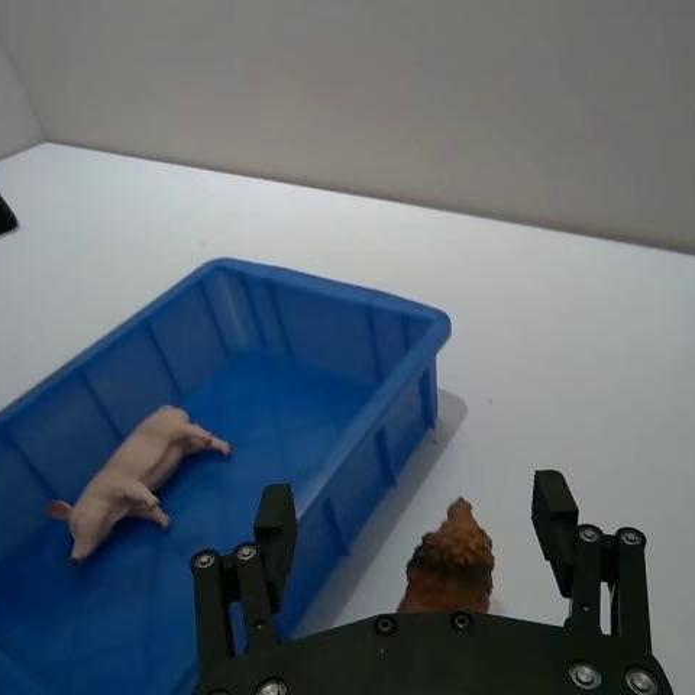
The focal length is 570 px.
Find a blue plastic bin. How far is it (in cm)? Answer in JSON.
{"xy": [307, 369], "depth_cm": 38.8}
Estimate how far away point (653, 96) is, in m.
0.410
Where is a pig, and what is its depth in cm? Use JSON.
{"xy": [120, 491], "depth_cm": 29.1}
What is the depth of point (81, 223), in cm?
60.3
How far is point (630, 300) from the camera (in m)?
0.420
